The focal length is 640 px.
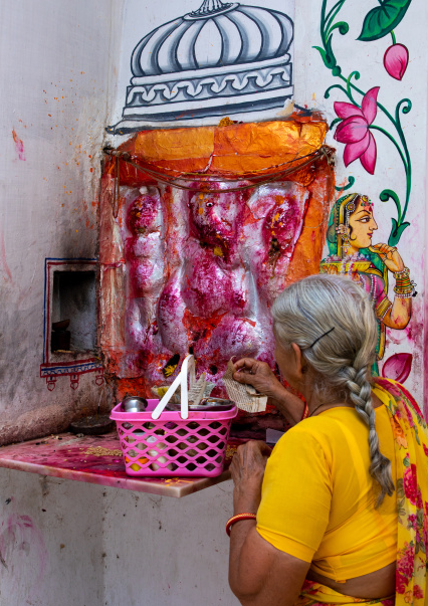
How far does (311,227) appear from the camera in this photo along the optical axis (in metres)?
2.04

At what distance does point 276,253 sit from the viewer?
2.10 meters

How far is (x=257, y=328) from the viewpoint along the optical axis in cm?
213

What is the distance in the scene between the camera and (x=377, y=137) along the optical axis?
1.92 meters

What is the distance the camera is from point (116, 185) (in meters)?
2.36

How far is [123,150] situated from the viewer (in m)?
2.36

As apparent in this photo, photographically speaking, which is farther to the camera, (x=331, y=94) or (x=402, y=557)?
(x=331, y=94)

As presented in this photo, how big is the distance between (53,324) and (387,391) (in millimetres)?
1346

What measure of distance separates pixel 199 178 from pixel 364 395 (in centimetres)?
121

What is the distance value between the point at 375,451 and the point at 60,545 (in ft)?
4.89

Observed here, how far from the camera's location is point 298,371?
4.18 ft

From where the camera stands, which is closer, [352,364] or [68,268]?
[352,364]

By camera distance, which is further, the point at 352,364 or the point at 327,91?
the point at 327,91

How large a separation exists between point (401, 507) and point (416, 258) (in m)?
0.88

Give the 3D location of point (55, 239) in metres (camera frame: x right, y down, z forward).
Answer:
(-0.54, -0.22, 2.18)

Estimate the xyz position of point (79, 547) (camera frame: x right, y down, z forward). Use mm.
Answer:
(-494, 899, 2375)

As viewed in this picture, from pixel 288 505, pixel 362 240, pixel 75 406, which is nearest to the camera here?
pixel 288 505

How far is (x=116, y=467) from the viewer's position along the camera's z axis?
175 centimetres

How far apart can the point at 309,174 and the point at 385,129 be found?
0.27 meters

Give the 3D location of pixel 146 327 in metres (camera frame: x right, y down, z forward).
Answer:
(-0.25, 0.09, 2.33)

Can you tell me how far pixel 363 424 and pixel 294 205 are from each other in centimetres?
102

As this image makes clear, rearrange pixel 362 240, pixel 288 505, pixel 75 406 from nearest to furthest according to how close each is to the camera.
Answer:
1. pixel 288 505
2. pixel 362 240
3. pixel 75 406

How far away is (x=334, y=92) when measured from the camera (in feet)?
6.56
